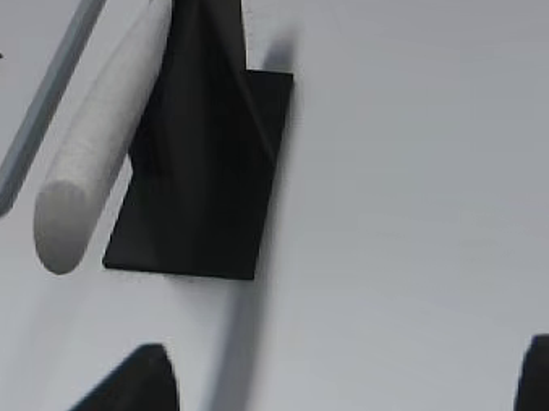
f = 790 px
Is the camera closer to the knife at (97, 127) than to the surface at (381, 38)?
Yes
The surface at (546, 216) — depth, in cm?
43.5 cm
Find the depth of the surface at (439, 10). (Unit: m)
0.551 m
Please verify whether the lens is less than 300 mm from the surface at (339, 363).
No
